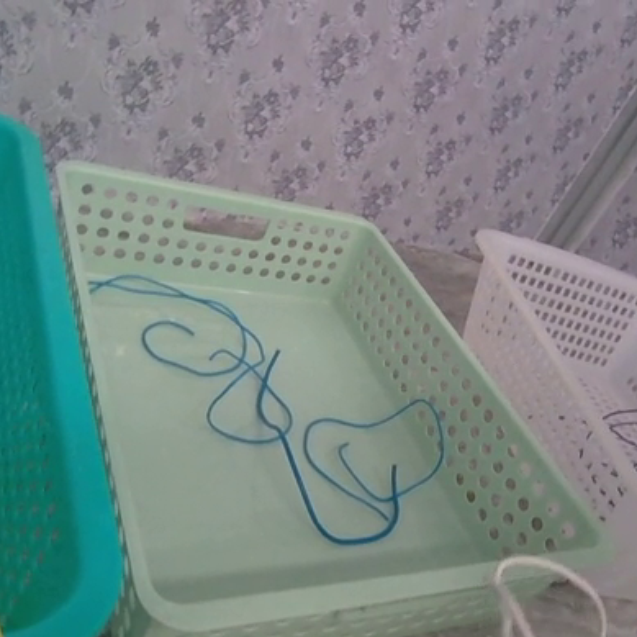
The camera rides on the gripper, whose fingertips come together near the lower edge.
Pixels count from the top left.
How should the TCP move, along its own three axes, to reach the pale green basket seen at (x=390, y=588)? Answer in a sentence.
It's 0.030 metres to the right, 0.113 metres down and 0.134 metres forward in the gripper's frame.
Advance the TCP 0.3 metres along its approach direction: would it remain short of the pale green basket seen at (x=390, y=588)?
no
